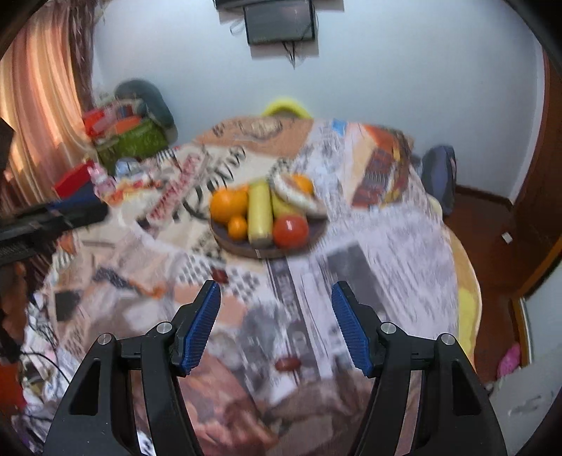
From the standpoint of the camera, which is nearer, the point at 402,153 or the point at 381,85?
the point at 402,153

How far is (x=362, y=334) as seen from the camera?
2.86 inches

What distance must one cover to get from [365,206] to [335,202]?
5.5 cm

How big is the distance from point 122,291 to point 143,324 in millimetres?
85

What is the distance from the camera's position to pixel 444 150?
3.164 ft

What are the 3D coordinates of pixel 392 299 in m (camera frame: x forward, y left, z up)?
(0.244, -0.153, -0.087)

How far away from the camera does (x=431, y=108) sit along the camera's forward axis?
0.940m

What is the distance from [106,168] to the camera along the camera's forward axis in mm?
1284

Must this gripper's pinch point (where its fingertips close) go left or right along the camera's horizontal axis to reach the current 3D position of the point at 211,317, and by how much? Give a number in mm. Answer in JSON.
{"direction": "left", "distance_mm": 30}

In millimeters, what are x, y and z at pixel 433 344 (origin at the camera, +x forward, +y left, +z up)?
(61, -63, -45)

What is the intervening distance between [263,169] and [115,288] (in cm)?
40.5

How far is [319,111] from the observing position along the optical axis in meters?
1.204

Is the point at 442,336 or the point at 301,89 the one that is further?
the point at 301,89

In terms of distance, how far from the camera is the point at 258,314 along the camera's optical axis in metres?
0.247

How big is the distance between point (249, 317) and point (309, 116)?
1326 millimetres

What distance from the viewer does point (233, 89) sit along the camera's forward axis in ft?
3.936

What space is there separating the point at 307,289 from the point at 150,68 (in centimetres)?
184.4

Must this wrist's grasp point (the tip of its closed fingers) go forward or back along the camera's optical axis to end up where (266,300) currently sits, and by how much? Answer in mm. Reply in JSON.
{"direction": "forward", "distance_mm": 131}

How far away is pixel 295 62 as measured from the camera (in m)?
1.002

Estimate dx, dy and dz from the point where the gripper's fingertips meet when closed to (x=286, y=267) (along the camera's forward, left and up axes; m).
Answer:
(0.168, -0.014, -0.011)

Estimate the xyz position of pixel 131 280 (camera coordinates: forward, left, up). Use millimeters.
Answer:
(285, 226, -76)

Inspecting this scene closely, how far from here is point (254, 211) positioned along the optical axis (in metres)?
0.316

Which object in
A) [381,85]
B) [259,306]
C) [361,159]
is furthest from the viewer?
[381,85]

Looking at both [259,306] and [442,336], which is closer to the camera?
[442,336]

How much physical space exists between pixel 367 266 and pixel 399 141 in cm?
46.1

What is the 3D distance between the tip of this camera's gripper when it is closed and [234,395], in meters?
0.136

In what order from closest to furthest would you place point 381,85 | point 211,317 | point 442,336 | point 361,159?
point 442,336, point 211,317, point 361,159, point 381,85
